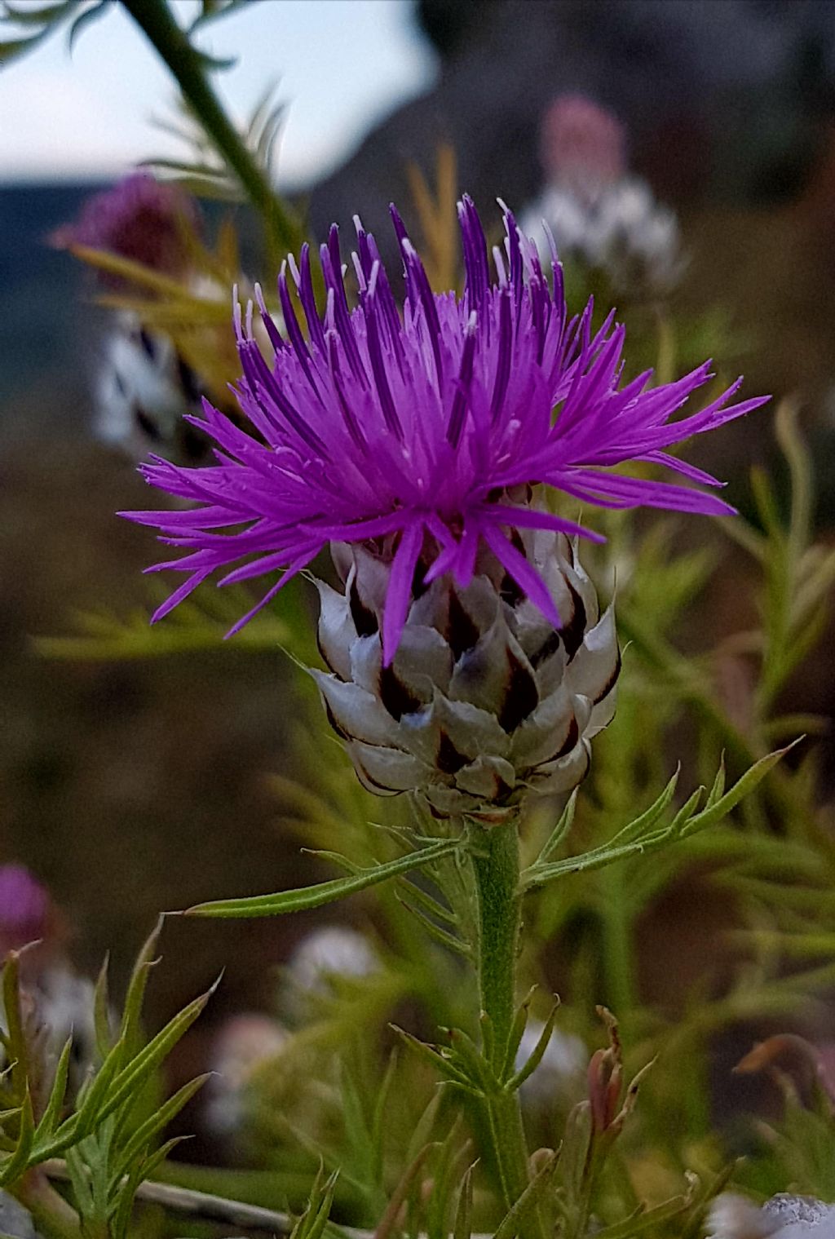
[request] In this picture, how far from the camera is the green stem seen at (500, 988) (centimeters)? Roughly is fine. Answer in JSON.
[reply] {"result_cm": 11}
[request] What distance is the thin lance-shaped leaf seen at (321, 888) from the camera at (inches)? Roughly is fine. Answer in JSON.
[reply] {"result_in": 4}
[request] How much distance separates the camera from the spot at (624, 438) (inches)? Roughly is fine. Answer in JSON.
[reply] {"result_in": 4}
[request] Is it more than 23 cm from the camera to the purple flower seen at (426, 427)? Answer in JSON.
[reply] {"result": false}
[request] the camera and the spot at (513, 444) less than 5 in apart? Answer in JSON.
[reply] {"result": true}
